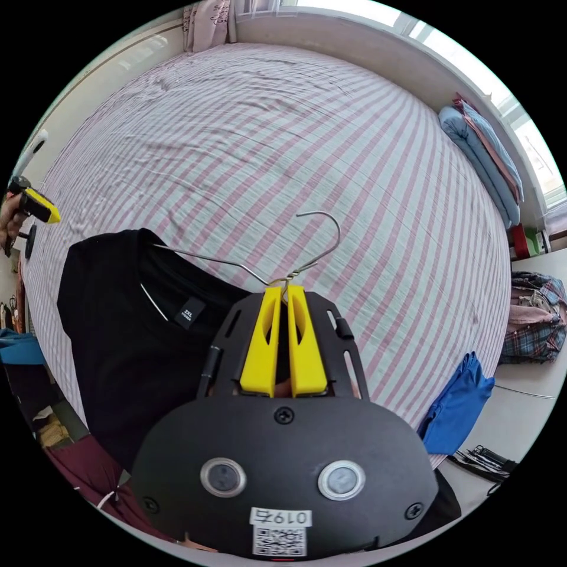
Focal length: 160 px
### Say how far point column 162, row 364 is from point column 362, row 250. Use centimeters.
That's roughly 31.6 centimeters.

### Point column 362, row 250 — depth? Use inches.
It's about 8.2 inches away.

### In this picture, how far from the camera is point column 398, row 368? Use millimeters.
I'd say 204 millimeters.

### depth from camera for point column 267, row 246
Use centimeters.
Somewhere near 20.0 centimeters.

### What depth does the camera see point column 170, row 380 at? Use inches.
About 6.9 inches.

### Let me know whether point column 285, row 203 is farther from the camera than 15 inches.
No

